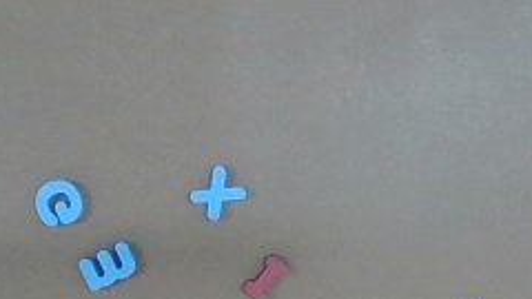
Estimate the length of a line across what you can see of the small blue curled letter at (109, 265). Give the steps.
Real span ≈ 3.9 cm
Edge pixels: (83, 278), (133, 255)
Apparent span = √((133 − 83)² + (278 − 255)²) = 55 px
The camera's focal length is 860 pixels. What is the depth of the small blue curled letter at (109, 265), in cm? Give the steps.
Depth = focal length × real span ÷ apparent span = 860 × 3.9 ÷ 55 = 61.0 cm
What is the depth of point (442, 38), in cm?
59.2
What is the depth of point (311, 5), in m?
0.588
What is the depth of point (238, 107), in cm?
59.2
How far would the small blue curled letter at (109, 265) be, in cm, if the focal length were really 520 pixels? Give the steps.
Depth = focal length × real span ÷ apparent span = 520 × 3.9 ÷ 55 = 36.9 cm
